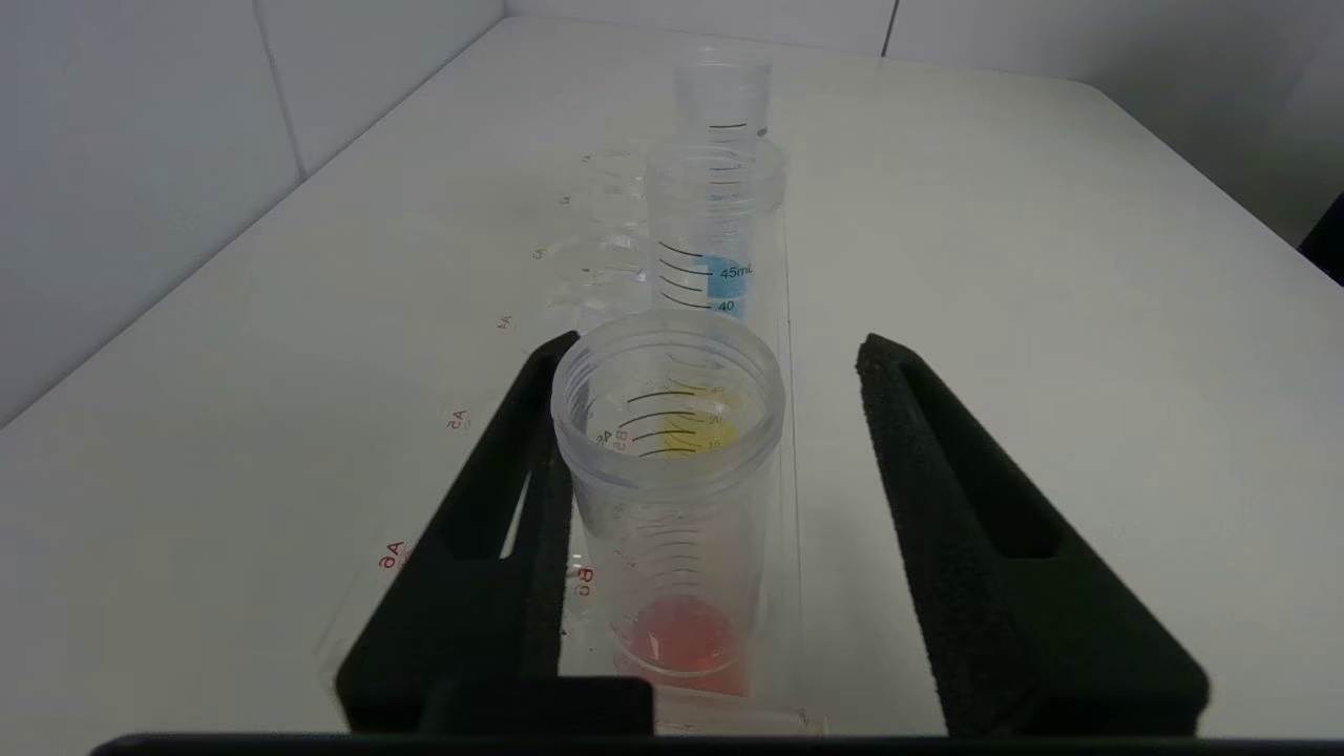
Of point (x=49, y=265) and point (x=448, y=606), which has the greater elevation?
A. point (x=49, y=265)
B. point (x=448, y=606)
B
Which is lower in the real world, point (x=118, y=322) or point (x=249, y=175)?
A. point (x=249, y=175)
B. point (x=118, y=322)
B
